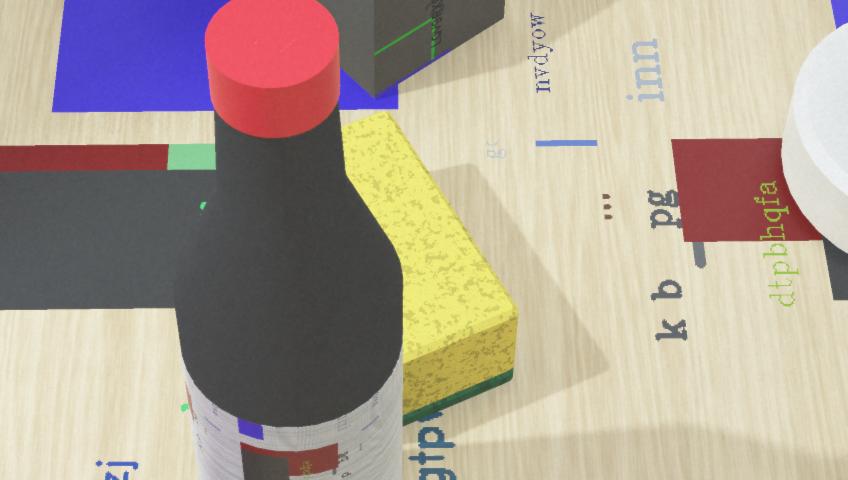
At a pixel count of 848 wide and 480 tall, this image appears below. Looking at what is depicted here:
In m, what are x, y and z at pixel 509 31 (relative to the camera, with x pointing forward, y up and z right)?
(0.776, 0.079, 0.032)

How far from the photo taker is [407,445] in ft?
2.18

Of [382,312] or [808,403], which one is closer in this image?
[382,312]

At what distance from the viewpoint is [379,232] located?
0.52 metres

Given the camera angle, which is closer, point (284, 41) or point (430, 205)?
point (284, 41)

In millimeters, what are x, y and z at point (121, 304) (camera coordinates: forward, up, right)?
(696, -22, -103)

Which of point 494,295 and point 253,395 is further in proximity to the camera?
point 494,295

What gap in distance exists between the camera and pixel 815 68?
0.72 metres

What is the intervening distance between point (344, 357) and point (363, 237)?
3.1 centimetres

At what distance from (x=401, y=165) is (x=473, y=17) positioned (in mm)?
102

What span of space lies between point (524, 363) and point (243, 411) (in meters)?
0.17

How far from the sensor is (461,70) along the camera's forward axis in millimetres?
763

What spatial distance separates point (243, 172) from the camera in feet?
1.56

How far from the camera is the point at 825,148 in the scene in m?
0.70

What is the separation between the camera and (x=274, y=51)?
0.46 m

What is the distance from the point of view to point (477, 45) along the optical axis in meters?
0.77

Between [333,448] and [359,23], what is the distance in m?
0.23

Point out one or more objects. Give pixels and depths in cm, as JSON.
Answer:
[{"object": "bottle", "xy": [287, 269], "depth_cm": 49.6}]
